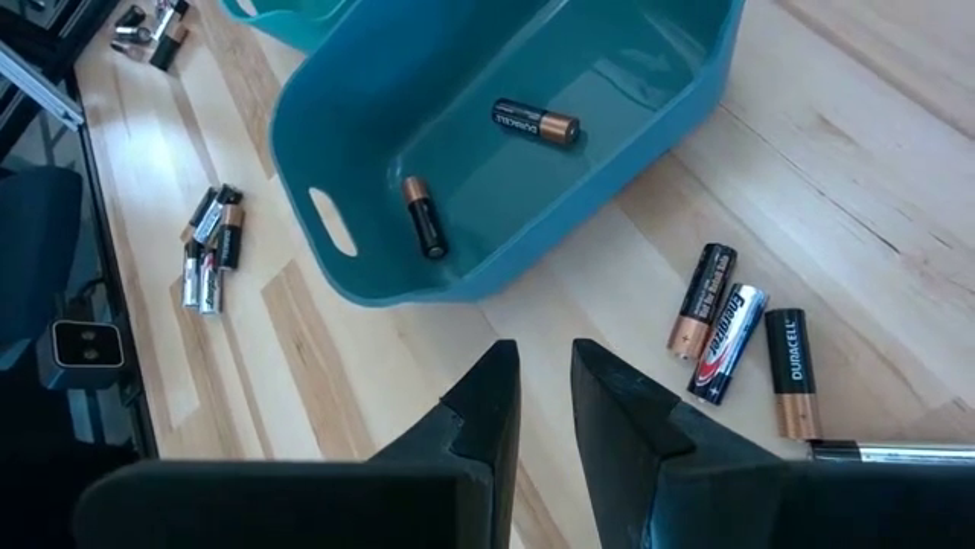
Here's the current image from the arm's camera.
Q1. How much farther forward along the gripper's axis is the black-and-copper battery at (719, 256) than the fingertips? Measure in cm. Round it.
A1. 10 centimeters

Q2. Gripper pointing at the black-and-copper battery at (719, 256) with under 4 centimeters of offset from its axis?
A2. no

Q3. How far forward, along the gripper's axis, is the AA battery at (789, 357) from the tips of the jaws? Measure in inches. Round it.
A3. 3 inches

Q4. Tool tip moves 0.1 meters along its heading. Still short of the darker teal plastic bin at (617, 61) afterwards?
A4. yes

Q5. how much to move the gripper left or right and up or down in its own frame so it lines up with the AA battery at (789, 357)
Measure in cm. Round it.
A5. right: 10 centimeters, down: 4 centimeters

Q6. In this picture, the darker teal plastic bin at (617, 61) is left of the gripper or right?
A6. right

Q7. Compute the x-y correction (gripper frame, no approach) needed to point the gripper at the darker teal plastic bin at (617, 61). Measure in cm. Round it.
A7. right: 5 centimeters, up: 7 centimeters

